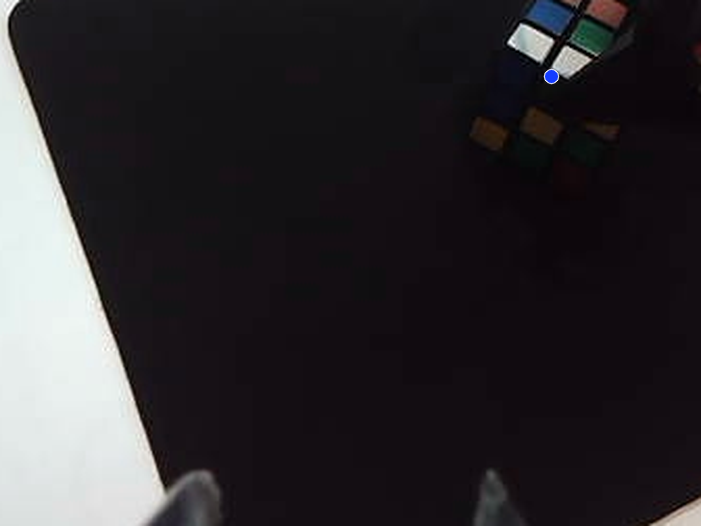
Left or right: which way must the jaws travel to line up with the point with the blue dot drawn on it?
right
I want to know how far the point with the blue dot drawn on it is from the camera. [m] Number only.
0.36
